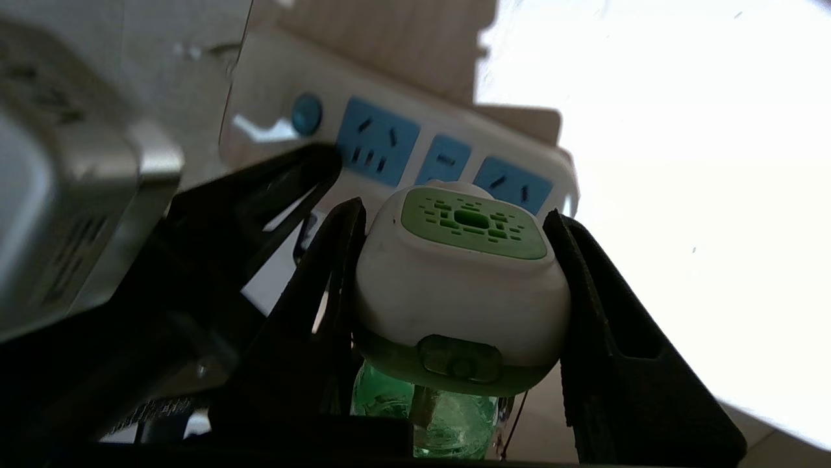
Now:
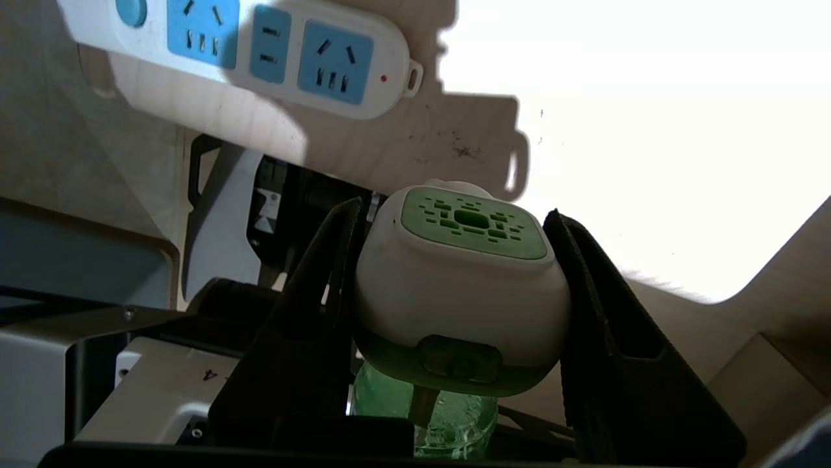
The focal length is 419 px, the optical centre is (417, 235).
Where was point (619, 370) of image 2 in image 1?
on the gripper
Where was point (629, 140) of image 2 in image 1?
[782, 293]
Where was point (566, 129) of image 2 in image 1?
[716, 274]
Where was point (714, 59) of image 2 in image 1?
out of view
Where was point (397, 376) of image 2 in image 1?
on the gripper
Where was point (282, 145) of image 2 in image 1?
hidden
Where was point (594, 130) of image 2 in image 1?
[746, 279]
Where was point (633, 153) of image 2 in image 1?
[783, 306]
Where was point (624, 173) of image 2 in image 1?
[768, 324]
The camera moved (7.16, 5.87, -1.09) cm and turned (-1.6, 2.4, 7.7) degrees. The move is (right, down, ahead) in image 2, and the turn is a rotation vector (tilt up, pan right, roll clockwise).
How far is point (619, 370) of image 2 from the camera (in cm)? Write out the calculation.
Same point in image 1: it moves with the camera, so can't triangulate
Depth: about 7.1 cm
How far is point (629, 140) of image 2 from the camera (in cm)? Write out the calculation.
Same point in image 1: (782, 293)
Lens distortion: small
Corrected for the turn = (782, 293) rotated by (1.6, -2.4, -7.7) degrees = (755, 233)
Parallax in x = 755 - 629 = 126 px
Pixels from centre = 755 - 417 = 338 px
Depth = (focal length * move right - pixels from centre * move ahead) / parallax = (419 * 7.16 - 338 * (-1.09)) / 126 = (3000.04 - (-368.42)) / 126 = 3368.46 / 126 = 26.7 cm
